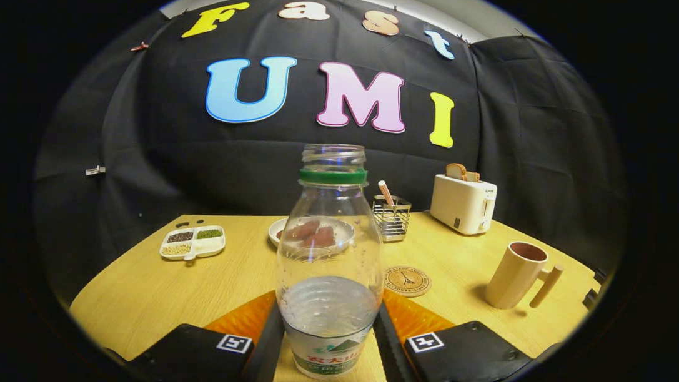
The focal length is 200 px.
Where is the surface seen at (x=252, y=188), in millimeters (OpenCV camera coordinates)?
(-278, -12, 616)

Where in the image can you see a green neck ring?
(333,177)

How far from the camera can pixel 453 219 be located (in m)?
0.53

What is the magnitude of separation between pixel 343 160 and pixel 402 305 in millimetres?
104

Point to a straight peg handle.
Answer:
[546, 287]

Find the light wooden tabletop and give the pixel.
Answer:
(139, 291)

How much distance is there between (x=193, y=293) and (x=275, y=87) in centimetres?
67.2

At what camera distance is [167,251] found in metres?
0.28

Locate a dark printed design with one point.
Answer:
(406, 281)

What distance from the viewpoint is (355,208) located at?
0.302 feet

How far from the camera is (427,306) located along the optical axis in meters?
0.22

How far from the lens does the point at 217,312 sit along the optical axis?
0.18 m

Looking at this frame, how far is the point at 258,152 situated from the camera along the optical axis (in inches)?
23.54

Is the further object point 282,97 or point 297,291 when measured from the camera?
point 282,97

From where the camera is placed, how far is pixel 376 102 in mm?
689

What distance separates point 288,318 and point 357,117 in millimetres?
702

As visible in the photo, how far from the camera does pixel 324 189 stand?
0.09 meters

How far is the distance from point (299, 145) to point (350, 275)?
60.1 cm

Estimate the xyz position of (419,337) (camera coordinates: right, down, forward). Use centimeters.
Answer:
(3.7, 7.4, 6.3)

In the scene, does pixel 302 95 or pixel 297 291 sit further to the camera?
pixel 302 95

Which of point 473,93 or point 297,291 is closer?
point 297,291
